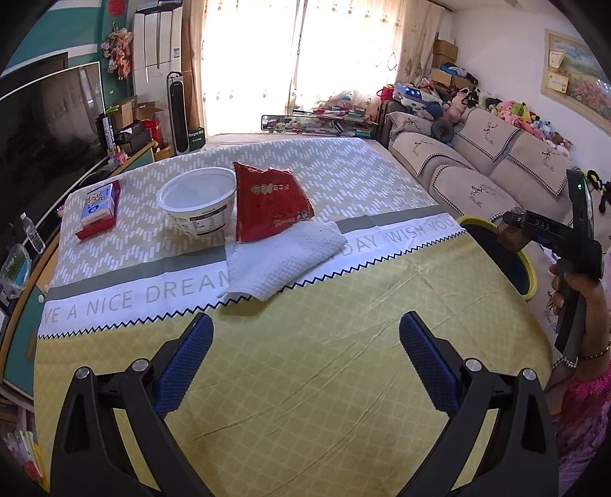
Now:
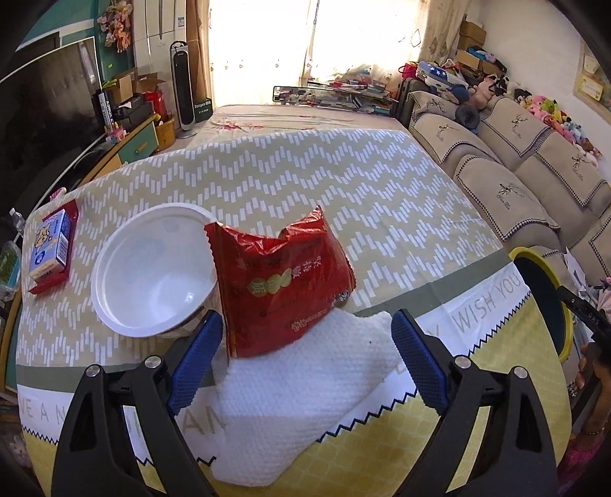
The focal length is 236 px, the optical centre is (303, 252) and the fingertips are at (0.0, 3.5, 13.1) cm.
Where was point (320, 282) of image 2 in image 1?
[289, 199]
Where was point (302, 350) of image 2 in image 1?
[280, 236]
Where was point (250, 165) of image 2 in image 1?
[248, 160]
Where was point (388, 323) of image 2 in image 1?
[334, 225]
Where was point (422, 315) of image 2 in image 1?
[360, 229]
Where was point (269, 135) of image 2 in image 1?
[260, 143]
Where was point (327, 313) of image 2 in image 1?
[295, 222]
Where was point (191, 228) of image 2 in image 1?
[218, 179]
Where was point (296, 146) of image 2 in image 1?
[278, 149]
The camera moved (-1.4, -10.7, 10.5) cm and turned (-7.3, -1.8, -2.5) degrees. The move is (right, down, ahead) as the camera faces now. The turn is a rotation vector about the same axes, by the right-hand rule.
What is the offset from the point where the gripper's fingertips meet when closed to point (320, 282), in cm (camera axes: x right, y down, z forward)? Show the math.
Same point in image 1: (289, 199)
Lens distortion: small
With the camera's turn undone = (289, 199) rotated by (7.3, 1.8, 2.5) degrees = (299, 166)
Disparity in y = 166 - 282 = -116 px
Pixels from centre = 166 - 252 = -86 px
Depth = (focal length · move down - pixels from centre · move ahead) / disparity = (236 · (-10.7) - (-86) · 10.5) / (-116) = (-2525.2 - (-903)) / (-116) = -1622.2 / (-116) = 14.0 cm
Right of the camera = (x - centre x) · depth / focal length = (320 - 303) · 14.0 / 236 = 1.0 cm
Down from the camera = (y - centre y) · depth / focal length = (282 - 252) · 14.0 / 236 = 1.8 cm
Offset = (right, down, depth) - fingertips = (1.0, 1.8, 14.0) - (0.0, 3.5, 13.1) = (1.0, -1.7, 0.9) cm
If I closed now, would that point be between the fingertips? maybe
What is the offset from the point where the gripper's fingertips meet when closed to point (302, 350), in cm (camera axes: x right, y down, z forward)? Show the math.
Same point in image 1: (280, 236)
Lens distortion: small
With the camera's turn undone = (280, 236) rotated by (7.3, 1.8, 2.5) degrees = (289, 205)
Disparity in y = 205 - 350 = -145 px
Pixels from centre = 205 - 252 = -47 px
Depth = (focal length · move down - pixels from centre · move ahead) / disparity = (236 · (-10.7) - (-47) · 10.5) / (-145) = (-2525.2 - (-493.5)) / (-145) = -2031.7 / (-145) = 14.0 cm
Right of the camera ≈ 0.0 cm
Down from the camera ≈ 6.2 cm
Offset = (right, down, depth) - fingertips = (0.0, 6.2, 14.0) - (0.0, 3.5, 13.1) = (0.0, 2.7, 0.9) cm
If I closed now, would that point be between the fingertips? no
